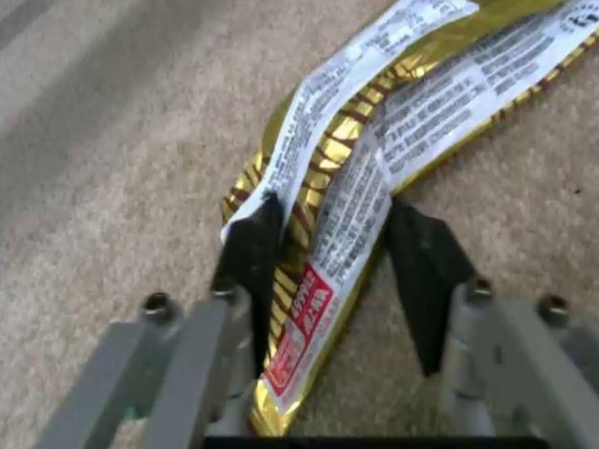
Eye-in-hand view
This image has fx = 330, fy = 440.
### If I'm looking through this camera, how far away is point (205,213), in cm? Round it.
The depth is 15 cm.

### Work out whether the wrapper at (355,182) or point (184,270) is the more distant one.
Point (184,270) is more distant.

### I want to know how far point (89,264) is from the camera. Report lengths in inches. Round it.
That's 7 in.

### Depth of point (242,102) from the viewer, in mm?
The camera is 173 mm from point (242,102).

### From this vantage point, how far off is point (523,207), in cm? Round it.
Approximately 11 cm.

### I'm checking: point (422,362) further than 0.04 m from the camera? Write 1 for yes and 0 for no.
1

